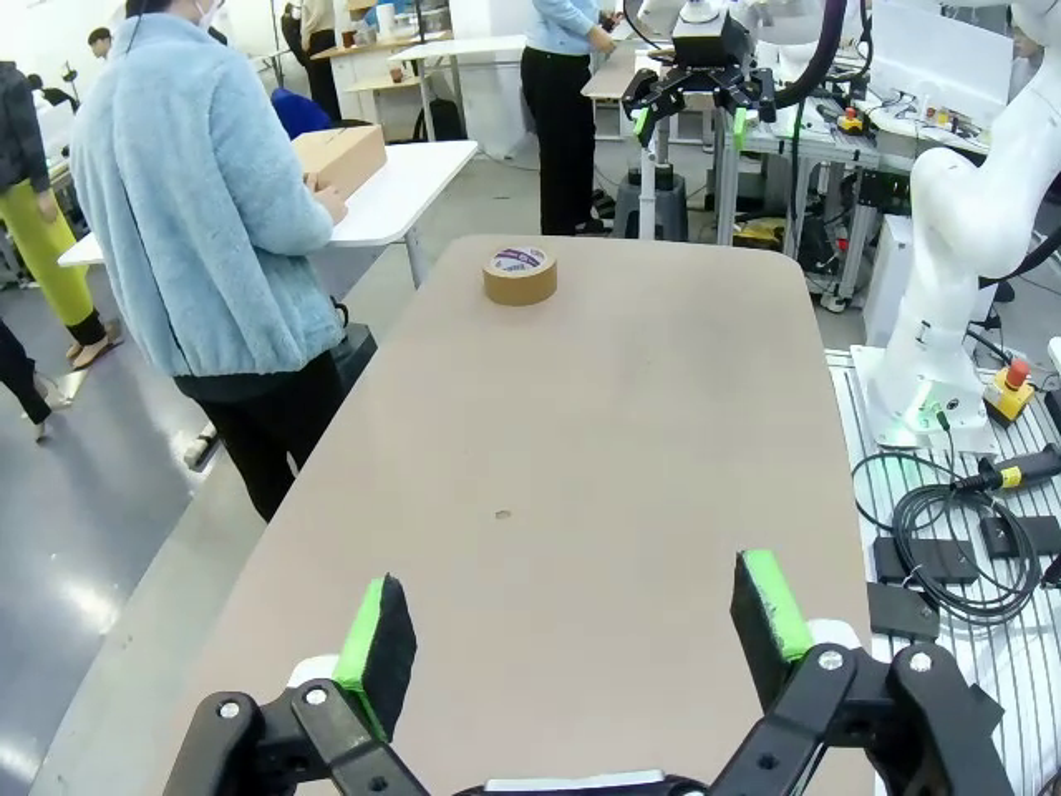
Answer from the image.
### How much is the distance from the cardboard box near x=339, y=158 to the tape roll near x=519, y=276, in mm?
666

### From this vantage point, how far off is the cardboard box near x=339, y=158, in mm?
1218

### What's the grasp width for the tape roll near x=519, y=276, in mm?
106

